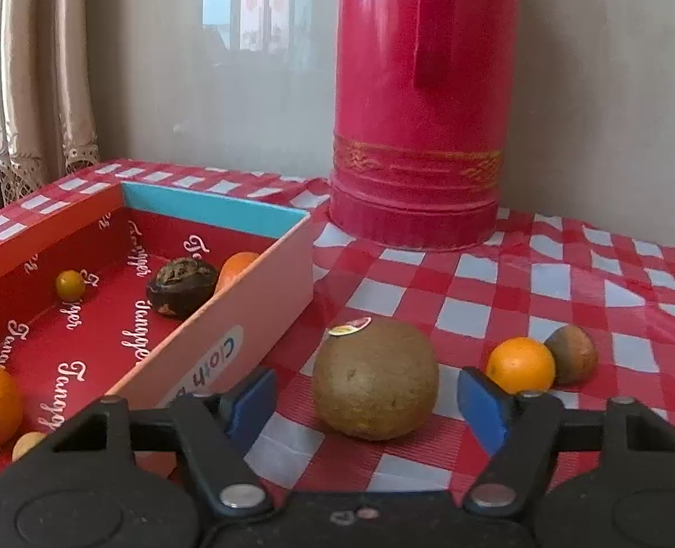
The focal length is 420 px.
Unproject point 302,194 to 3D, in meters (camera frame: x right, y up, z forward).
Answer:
(-0.035, 0.077, 0.412)

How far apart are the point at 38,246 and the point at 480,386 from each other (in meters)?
0.269

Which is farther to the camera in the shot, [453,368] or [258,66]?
[258,66]

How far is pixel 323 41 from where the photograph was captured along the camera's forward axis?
0.421 m

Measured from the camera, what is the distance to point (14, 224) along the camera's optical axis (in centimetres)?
37.0

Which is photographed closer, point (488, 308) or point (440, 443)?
point (440, 443)

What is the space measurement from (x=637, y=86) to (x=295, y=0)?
0.377 meters

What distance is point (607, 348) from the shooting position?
21.4 cm

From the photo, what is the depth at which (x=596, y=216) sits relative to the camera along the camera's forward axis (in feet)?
1.256

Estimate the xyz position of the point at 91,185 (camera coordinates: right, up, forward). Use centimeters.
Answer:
(-31.4, 11.1, 46.6)

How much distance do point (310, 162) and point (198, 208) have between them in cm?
25.0

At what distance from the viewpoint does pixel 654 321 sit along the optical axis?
22.7cm

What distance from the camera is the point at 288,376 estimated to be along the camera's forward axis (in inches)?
8.09

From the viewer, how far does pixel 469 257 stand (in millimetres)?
312

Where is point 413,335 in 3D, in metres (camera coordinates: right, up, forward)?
(0.032, -0.026, 0.175)

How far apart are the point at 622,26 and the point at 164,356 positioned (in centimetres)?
45.0

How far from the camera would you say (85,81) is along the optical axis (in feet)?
1.737

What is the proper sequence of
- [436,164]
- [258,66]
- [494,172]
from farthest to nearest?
[258,66]
[494,172]
[436,164]

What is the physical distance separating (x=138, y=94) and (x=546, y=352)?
634 mm

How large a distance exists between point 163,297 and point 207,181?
26.3 centimetres

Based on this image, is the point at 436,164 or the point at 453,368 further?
the point at 436,164

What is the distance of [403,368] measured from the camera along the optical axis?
16.1 cm

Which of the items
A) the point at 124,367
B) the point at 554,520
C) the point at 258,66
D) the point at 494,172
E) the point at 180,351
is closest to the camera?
the point at 554,520
